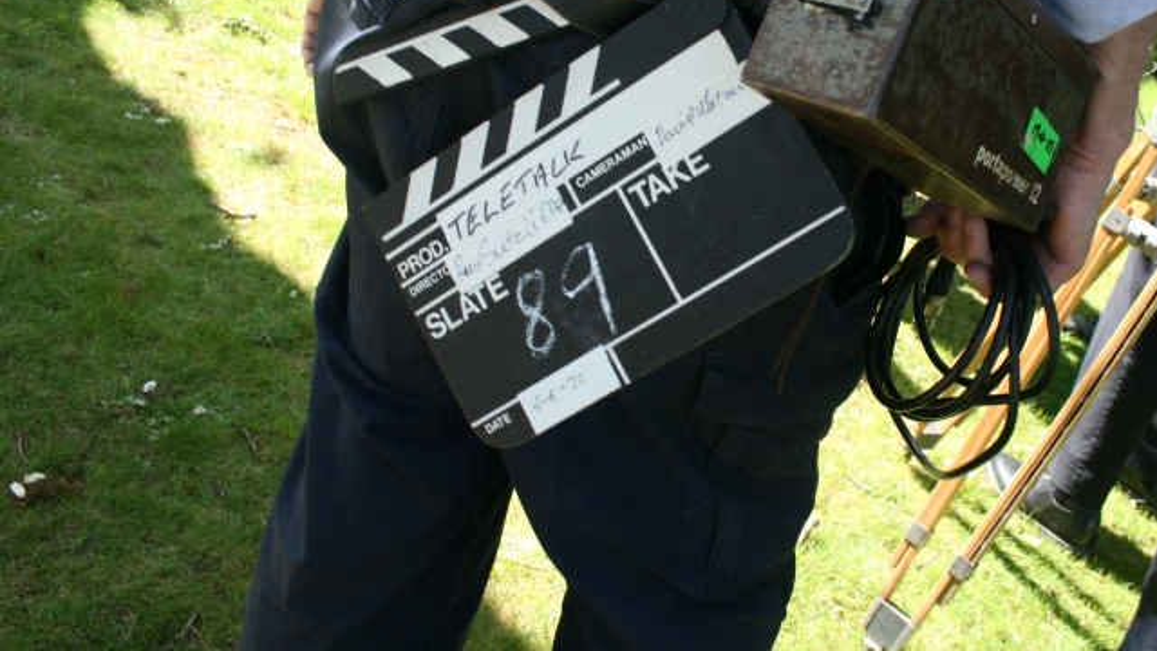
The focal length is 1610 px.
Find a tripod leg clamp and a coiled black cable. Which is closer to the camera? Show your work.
Tripod leg clamp: at (1147, 239), depth ≈ 170.5 cm
Coiled black cable: at (971, 360), depth ≈ 122.8 cm
Comparison: 122.8 < 170.5
Closer to the camera: coiled black cable
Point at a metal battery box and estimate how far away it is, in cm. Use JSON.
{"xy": [928, 62], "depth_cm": 90.1}
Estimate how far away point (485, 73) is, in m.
1.052
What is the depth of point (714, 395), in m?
1.032
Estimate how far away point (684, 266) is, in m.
0.997
